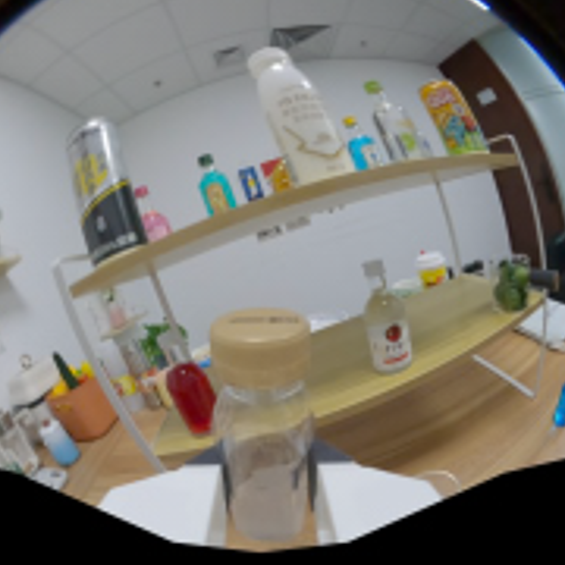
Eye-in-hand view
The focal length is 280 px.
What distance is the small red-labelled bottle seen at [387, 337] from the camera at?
21.4 centimetres.

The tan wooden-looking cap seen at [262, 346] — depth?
7.2 centimetres.

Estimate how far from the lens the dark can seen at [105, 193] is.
17.8 centimetres.

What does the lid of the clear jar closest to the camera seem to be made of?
The lid looks like it is made of light wood or a wood-like material.

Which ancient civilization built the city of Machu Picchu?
Machu Picchu was built by the Inca civilization.

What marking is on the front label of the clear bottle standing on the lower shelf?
Its pale label has a dark red round emblem on it.

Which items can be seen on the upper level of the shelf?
The upper level holds a black and silver can, a tall white bottle, a colorful yellow can, several small bottles with pink, teal, blue or clear contents, and small colorful packages.

